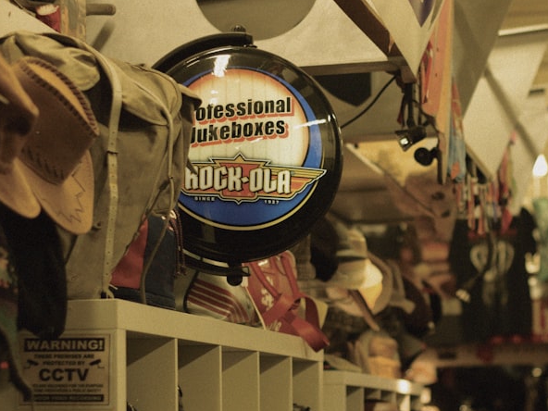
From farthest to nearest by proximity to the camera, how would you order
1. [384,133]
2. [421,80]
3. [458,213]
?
1. [458,213]
2. [384,133]
3. [421,80]

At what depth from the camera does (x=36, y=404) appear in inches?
100.0

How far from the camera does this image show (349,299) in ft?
18.0

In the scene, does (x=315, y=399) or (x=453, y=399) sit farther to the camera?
(x=453, y=399)

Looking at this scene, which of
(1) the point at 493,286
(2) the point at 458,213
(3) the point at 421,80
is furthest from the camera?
(1) the point at 493,286

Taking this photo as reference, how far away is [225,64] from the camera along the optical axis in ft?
10.1

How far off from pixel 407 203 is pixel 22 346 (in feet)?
11.8

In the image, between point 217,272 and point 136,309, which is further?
point 217,272

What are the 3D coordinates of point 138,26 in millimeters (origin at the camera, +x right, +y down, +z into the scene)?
(-416, -551, 3685)

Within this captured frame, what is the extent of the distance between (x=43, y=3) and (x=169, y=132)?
2.78ft

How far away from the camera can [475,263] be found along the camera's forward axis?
35.9ft

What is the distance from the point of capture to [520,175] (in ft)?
23.8

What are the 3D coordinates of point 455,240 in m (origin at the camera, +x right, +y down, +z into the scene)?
(1.69, 0.32, 10.95)

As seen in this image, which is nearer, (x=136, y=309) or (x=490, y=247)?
(x=136, y=309)

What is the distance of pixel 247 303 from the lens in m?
3.71

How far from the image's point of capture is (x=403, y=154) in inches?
225

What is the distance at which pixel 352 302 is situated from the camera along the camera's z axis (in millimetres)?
5526

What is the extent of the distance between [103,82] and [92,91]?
0.09 ft

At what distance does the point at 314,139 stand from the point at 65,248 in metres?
1.23

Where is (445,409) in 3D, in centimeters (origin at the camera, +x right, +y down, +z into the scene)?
(195, 232, 1339)

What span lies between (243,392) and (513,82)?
118 inches

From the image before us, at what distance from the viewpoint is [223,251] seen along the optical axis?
120 inches

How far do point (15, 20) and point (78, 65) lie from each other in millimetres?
596
